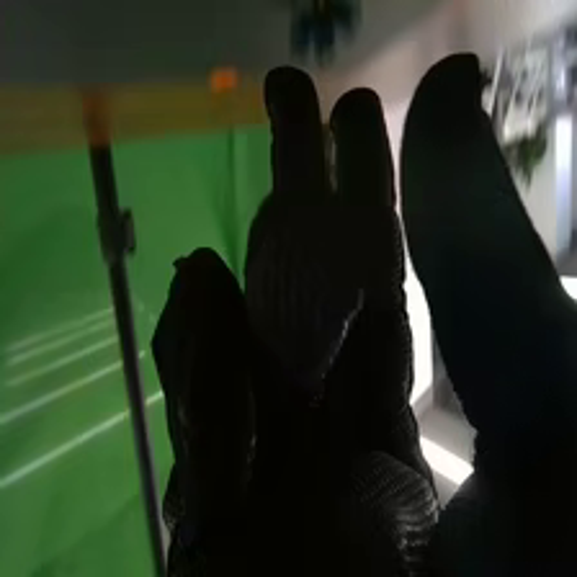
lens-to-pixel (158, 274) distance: 1.145 metres
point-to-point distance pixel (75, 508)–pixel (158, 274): 0.541 metres
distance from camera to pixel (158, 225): 1.144 metres
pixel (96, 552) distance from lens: 1.057 metres
